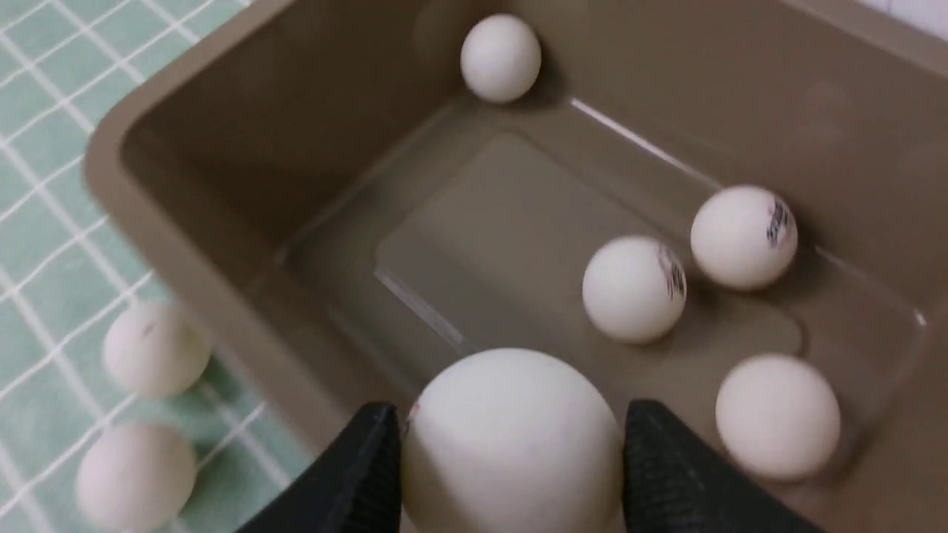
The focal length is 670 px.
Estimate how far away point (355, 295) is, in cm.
31.0
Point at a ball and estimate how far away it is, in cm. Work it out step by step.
Position in the image: (512, 448)
Edge pixels: (404, 440), (621, 440)
Size in the image = 621 − 404 = 217 px
Real size ≈ 3.5 cm
Distance from the camera = focal length × real size ÷ size in the image = 670 × 3.5 ÷ 217 = 10.8 cm
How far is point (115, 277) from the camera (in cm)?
32.7
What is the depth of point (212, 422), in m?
0.28
